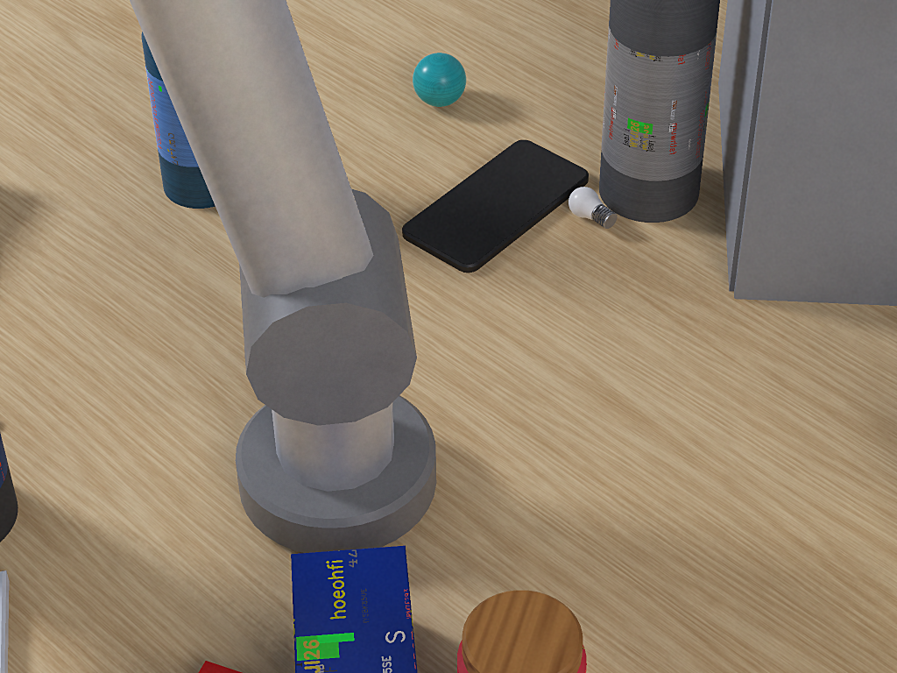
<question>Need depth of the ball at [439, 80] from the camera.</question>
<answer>roughly 5 feet</answer>
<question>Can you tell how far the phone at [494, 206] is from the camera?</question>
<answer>roughly 5 feet</answer>
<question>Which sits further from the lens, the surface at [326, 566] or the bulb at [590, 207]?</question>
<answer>the bulb at [590, 207]</answer>
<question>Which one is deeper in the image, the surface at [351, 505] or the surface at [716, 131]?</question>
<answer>the surface at [716, 131]</answer>
